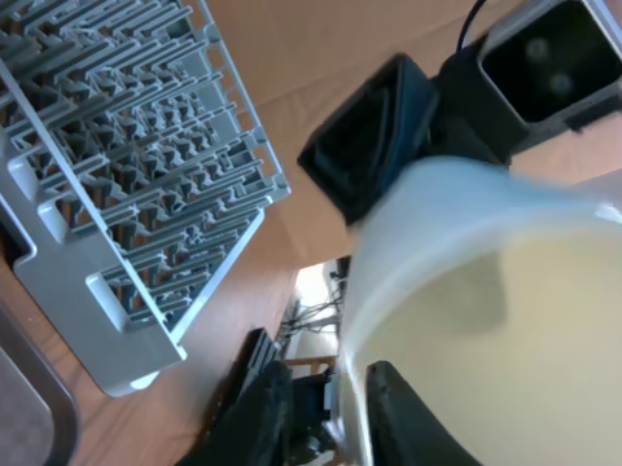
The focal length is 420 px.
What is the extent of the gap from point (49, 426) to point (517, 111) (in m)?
0.421

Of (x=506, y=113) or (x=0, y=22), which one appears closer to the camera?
(x=506, y=113)

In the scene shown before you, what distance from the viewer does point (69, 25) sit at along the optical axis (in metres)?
0.505

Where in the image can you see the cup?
(530, 298)

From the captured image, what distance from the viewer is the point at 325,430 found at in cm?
47.6

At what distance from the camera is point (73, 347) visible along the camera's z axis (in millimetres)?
403

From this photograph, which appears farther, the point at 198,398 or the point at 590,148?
the point at 590,148

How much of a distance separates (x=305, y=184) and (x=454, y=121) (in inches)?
32.17

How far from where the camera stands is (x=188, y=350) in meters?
0.560

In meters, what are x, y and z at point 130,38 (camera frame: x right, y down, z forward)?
(-0.267, -0.289, 0.629)

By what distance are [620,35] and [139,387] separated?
466 millimetres

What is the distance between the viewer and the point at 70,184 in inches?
13.34

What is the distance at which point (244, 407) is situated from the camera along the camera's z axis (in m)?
0.071

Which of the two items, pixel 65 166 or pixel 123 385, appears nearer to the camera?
pixel 65 166

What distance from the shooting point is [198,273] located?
56.9 centimetres

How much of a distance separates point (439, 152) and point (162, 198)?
0.486 metres

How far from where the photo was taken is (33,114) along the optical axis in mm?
324

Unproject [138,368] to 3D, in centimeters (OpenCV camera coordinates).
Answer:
(-16.4, 12.9, 40.5)
